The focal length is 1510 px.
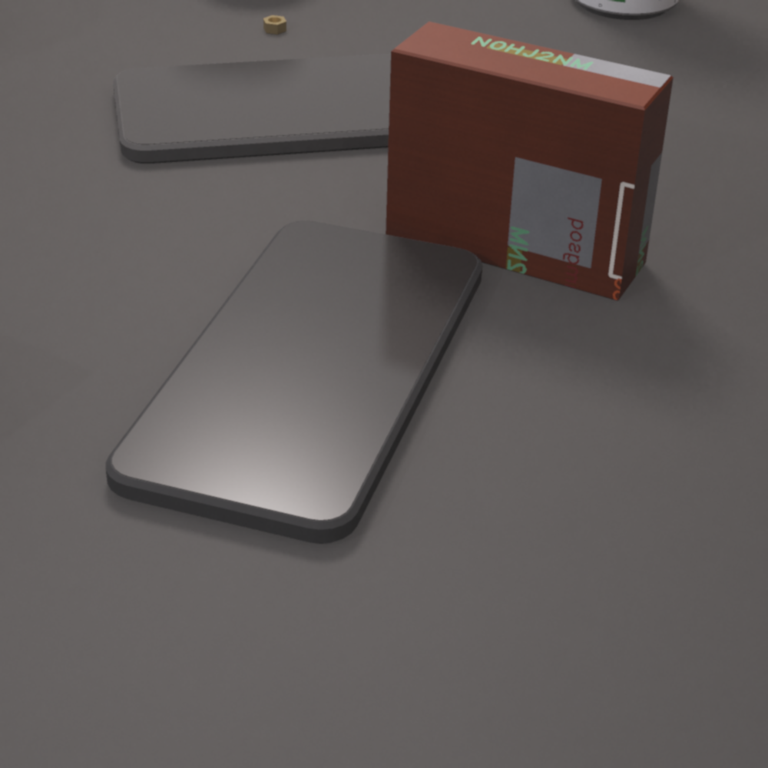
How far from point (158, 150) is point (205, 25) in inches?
5.40

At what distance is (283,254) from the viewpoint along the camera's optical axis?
51.9 cm

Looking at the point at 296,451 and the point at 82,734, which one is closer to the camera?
the point at 82,734

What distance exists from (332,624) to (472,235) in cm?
18.6

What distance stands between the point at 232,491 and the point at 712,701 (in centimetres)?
14.0

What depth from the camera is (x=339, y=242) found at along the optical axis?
526 millimetres

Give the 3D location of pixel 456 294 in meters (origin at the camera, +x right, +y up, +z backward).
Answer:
(0.024, 0.030, -0.501)

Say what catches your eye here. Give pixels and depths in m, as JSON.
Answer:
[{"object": "phone", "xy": [300, 383], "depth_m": 0.458}]

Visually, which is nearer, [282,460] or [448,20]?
[282,460]

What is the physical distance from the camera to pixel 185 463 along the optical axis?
1.397 ft

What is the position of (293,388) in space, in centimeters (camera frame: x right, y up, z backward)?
(-2.7, -0.1, -45.6)

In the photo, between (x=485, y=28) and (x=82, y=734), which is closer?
(x=82, y=734)

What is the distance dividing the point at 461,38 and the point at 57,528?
0.718ft

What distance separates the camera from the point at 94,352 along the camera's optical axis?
0.483 metres

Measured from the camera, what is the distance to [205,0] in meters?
0.722

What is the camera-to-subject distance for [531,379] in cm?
47.7

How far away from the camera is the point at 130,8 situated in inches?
27.99

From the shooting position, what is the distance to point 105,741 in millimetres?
355
